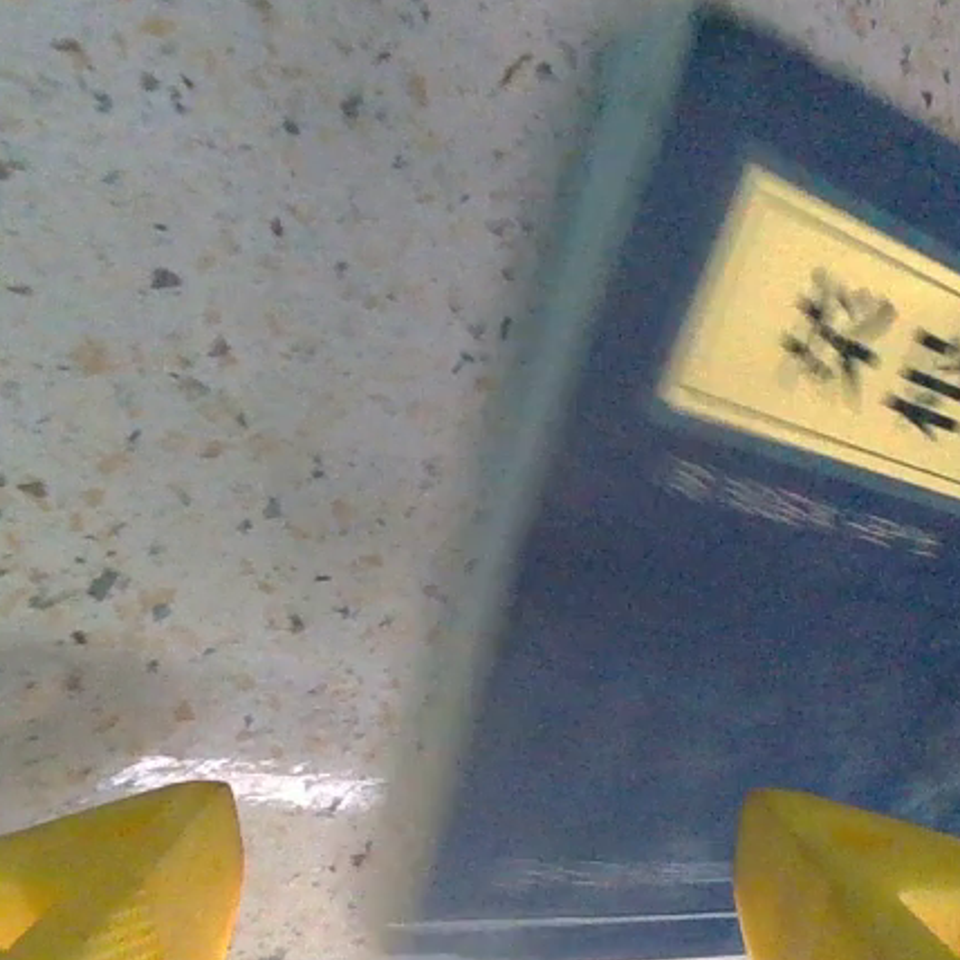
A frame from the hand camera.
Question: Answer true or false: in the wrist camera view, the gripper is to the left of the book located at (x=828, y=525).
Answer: true

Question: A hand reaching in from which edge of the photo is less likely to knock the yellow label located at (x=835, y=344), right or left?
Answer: left

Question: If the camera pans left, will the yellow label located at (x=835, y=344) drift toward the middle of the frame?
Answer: no

